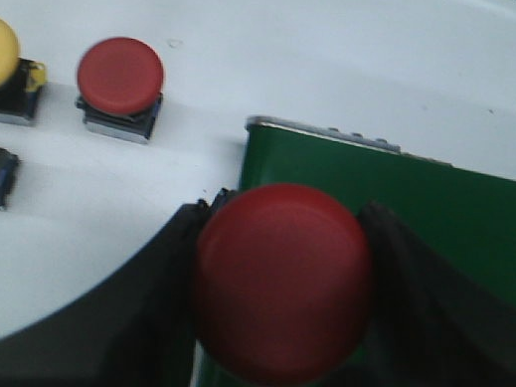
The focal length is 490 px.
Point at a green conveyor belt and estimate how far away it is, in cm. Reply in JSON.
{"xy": [441, 228], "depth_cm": 25.3}
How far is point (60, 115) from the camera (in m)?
0.284
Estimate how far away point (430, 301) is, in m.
0.081
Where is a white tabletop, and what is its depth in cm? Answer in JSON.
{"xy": [362, 38], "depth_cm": 35.2}
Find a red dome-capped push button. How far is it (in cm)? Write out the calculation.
Location: (282, 282)
Endpoints: (193, 285), (371, 285)
Size in pixels = 371 - 193 = 178 px
Actual size ≈ 3.7 cm
Distance from the camera = focal length * actual size / size in pixels = 490 * 3.7 / 178 = 10.2 cm
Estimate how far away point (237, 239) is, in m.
0.101
